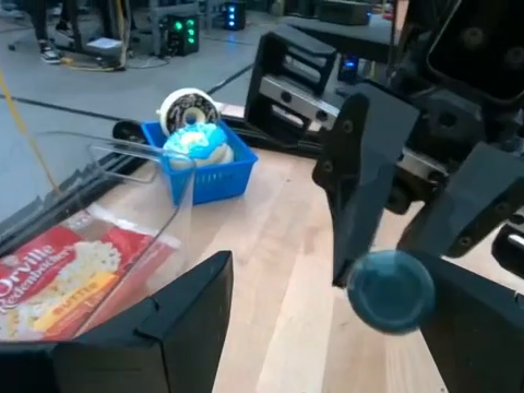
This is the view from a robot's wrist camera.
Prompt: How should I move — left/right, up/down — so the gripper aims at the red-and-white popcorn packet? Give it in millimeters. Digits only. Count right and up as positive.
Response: [-177, -92]

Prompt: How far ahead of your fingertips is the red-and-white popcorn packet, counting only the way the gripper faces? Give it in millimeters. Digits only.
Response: 119

